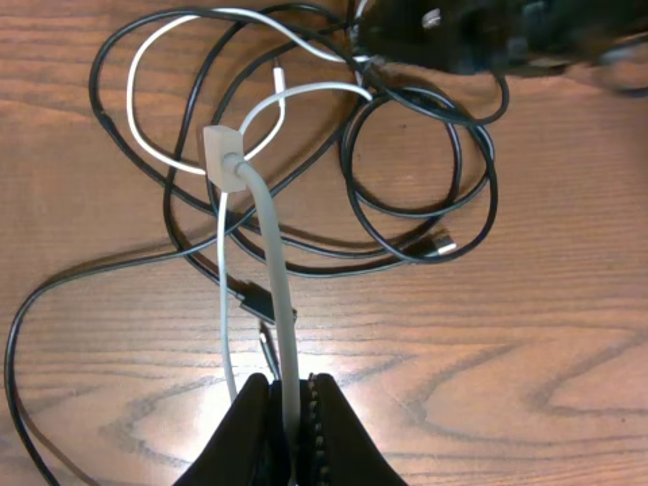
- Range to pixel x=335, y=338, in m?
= 0.315
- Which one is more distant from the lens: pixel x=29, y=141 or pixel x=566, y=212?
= pixel x=566, y=212
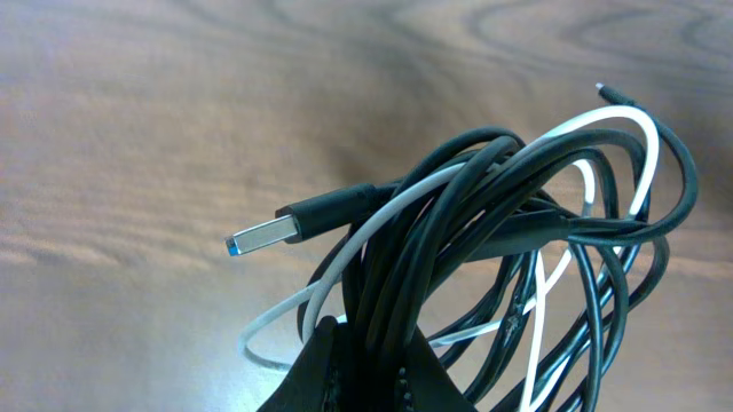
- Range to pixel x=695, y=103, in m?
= 0.382
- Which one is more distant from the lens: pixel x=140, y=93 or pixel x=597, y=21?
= pixel x=597, y=21
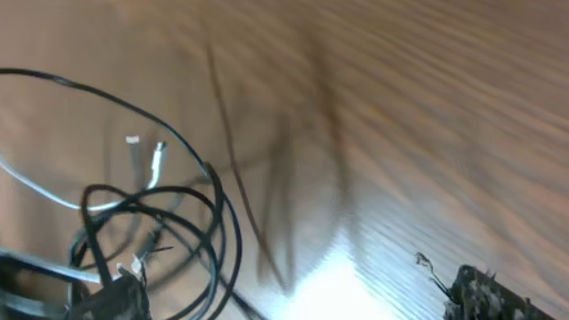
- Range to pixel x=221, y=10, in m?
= 0.378
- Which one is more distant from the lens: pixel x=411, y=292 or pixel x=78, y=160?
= pixel x=78, y=160
